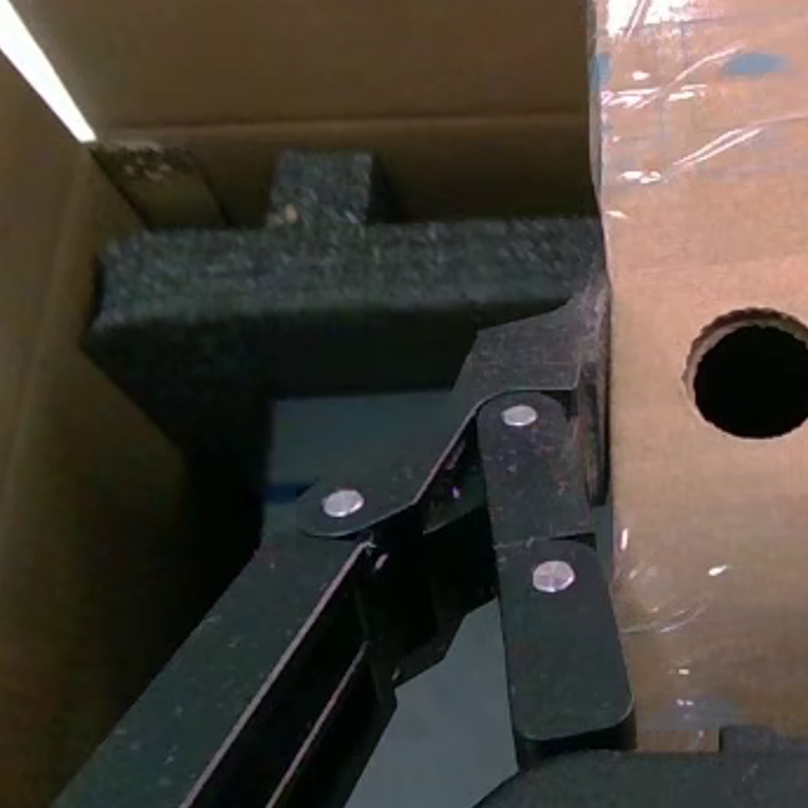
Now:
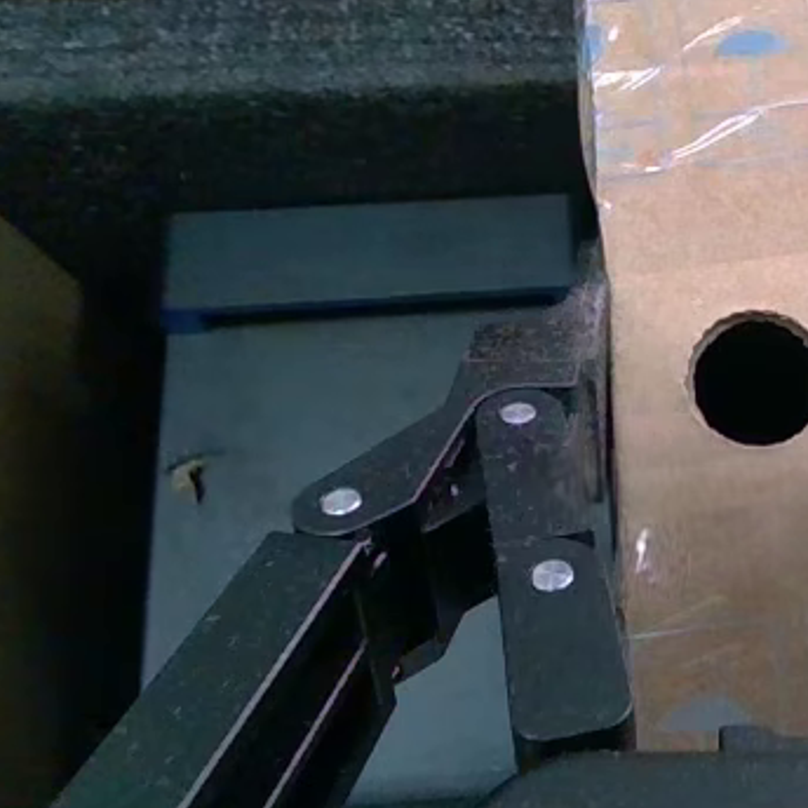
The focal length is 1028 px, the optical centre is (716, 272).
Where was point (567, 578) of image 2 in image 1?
on the gripper
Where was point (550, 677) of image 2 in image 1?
on the gripper
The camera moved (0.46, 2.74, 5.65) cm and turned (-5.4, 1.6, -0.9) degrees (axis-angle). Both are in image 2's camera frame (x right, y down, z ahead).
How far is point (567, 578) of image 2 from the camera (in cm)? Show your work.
Same point in image 1: it moves with the camera, so can't triangulate
Depth ≈ 9.1 cm
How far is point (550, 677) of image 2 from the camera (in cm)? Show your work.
Same point in image 1: it moves with the camera, so can't triangulate
Depth ≈ 8.1 cm
